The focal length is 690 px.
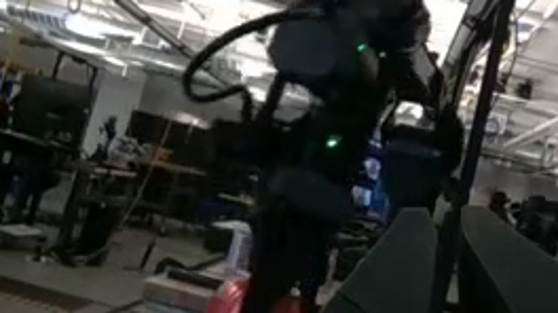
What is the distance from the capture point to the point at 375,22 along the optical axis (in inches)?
20.08

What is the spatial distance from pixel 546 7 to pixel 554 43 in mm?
618

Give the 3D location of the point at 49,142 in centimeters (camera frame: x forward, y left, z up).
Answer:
(521.5, 162.0, 10.8)

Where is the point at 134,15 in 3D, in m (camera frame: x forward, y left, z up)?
(5.397, 1.081, 1.080)

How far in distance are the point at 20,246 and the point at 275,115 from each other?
511.2 centimetres

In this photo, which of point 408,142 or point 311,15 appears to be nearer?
point 311,15

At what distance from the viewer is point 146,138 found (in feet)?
17.489

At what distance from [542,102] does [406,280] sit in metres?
5.261

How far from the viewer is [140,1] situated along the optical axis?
5483mm

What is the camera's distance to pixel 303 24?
465 mm

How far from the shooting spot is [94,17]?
5.487 m

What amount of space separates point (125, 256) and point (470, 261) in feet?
18.046

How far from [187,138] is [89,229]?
94.8cm

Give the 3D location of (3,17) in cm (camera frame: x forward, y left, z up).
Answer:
(545.4, 204.7, 105.3)

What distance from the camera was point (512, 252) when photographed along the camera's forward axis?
3.27 inches

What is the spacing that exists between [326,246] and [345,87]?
0.112 meters

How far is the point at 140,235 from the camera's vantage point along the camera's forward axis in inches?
218.77

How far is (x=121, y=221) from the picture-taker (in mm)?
5294

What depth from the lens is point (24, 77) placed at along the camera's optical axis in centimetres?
519.8
